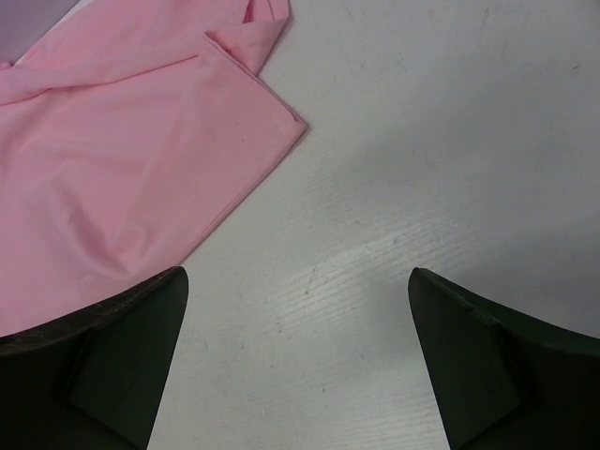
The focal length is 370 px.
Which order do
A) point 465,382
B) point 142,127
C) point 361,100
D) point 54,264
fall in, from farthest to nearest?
point 54,264, point 142,127, point 361,100, point 465,382

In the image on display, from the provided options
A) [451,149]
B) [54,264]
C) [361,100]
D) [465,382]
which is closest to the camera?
[465,382]

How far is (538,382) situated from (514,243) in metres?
0.174

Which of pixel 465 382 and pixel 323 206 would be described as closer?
pixel 465 382

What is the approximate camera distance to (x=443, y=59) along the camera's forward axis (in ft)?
0.803

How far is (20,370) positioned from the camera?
6.2 centimetres

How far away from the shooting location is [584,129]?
20.8 centimetres

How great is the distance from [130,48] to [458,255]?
36.9cm

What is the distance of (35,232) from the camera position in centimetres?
41.1

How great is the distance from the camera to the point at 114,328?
3.64 inches

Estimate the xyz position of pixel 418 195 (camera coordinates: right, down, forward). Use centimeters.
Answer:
(7.9, -1.9, 24.3)

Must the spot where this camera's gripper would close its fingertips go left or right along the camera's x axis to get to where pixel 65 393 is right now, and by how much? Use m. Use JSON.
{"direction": "left", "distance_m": 0.044}

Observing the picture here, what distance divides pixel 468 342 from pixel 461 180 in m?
0.162

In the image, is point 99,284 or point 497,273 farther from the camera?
point 99,284

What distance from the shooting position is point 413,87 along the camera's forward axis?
0.252m

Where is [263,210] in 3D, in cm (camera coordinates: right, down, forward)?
(-2.7, -1.0, 29.2)

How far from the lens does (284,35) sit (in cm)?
30.0

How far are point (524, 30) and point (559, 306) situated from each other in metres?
0.167

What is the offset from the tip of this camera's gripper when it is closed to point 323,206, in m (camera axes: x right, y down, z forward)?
(0.022, -0.031, 0.121)

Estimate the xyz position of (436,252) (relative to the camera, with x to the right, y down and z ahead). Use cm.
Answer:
(8.8, 1.8, 23.5)

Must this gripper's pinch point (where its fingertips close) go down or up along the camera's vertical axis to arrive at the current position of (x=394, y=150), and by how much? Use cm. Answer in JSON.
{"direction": "up", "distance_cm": 6.9}

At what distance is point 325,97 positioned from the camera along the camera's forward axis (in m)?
0.279

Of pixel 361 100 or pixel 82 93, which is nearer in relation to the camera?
pixel 361 100

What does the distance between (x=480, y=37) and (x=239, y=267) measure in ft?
0.768

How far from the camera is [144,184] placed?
346 millimetres

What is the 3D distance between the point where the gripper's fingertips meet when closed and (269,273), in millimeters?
137

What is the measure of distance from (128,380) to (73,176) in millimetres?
362
